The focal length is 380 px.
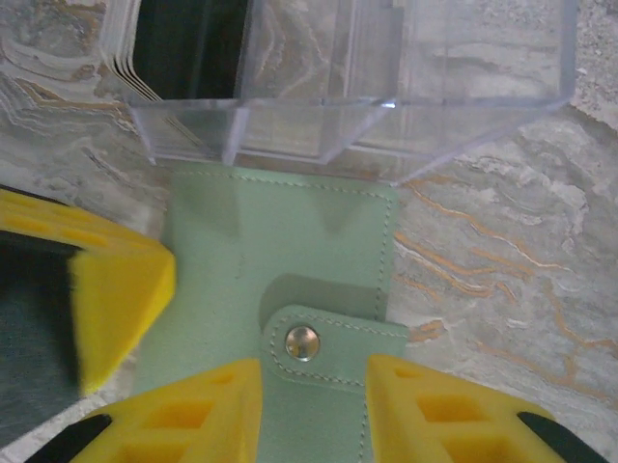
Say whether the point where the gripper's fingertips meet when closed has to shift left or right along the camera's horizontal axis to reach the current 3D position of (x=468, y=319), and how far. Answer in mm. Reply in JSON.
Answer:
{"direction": "right", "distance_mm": 53}

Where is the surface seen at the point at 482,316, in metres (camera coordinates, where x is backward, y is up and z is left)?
(-0.127, -0.029, -0.058)

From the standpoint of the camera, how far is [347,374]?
0.117 metres

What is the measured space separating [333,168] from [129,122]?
81mm

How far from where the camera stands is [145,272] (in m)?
0.105

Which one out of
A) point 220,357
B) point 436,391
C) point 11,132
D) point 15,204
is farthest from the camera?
point 11,132

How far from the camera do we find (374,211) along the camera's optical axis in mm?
128

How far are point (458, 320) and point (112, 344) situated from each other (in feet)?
0.345

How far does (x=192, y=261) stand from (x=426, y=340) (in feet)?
0.277

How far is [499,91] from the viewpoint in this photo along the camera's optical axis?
138 millimetres

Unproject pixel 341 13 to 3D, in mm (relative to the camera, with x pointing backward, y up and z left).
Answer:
(-146, 85, -12)

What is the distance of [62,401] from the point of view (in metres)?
0.085

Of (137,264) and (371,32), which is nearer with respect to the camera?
(137,264)

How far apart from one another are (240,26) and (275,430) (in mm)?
147

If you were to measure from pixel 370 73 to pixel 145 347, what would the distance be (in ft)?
0.423

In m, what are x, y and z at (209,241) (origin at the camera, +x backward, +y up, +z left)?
(-0.131, -0.003, 0.035)

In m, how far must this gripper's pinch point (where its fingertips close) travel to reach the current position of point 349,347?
0.027

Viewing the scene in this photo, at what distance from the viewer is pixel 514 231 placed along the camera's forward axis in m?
0.131

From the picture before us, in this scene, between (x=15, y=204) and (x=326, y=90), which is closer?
(x=15, y=204)

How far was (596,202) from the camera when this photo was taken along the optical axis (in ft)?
0.427

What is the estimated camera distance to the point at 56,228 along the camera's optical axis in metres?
0.095

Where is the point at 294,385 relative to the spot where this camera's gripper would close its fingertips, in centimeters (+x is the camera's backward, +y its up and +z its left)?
(-2.5, -1.3, 0.6)

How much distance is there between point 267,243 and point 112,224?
1.98 inches

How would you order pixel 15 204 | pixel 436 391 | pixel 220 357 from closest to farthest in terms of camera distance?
pixel 436 391, pixel 15 204, pixel 220 357

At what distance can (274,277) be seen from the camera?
12.6 cm

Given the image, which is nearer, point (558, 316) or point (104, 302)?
point (104, 302)

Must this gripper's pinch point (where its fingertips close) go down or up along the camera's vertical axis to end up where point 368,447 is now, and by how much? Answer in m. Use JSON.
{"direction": "down", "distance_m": 0.031}
